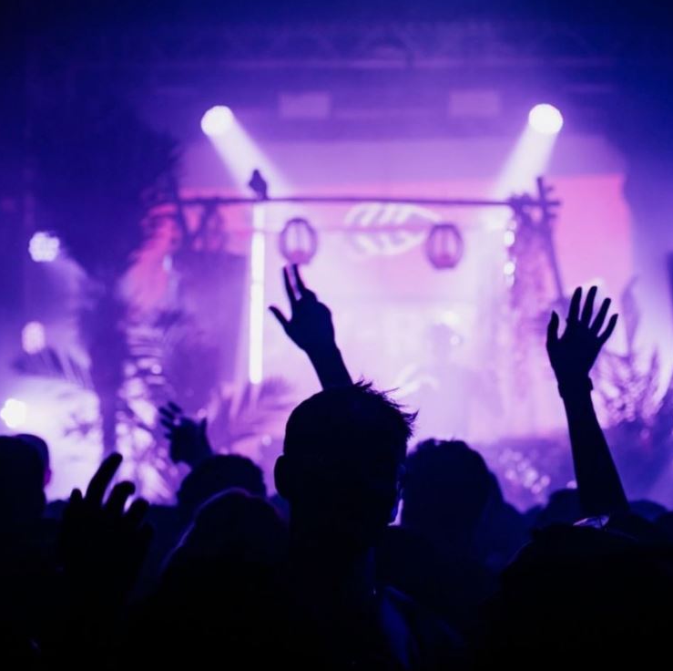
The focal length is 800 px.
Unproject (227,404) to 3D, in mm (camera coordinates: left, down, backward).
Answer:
(1217, 765, -8960)

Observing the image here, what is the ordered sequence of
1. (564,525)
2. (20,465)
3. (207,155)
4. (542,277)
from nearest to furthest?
(564,525) < (20,465) < (542,277) < (207,155)

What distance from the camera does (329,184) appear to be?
13.8m

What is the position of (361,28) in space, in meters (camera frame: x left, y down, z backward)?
(-0.36, -4.44, -11.53)

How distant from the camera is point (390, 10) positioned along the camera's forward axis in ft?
39.4

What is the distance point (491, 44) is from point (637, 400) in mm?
5796

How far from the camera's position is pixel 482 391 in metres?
11.5

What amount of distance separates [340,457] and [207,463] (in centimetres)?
181

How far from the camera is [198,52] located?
1168 cm

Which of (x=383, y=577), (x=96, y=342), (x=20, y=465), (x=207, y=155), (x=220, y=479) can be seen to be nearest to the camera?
(x=383, y=577)

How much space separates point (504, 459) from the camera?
396 inches

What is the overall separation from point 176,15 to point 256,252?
3981mm

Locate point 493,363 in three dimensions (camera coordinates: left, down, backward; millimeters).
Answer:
(-2318, 410, -11877)

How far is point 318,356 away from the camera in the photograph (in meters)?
2.72

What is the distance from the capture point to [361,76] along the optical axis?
43.5 ft

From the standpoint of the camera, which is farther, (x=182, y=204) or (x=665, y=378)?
(x=665, y=378)

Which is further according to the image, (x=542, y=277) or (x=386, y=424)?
(x=542, y=277)

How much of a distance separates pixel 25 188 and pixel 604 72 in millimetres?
8887

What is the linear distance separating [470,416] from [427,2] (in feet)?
20.8

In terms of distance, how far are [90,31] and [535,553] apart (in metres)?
13.1

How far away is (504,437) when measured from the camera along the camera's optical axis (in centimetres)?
1093

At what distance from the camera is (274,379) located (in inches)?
358

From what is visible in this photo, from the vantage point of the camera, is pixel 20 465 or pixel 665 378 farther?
pixel 665 378
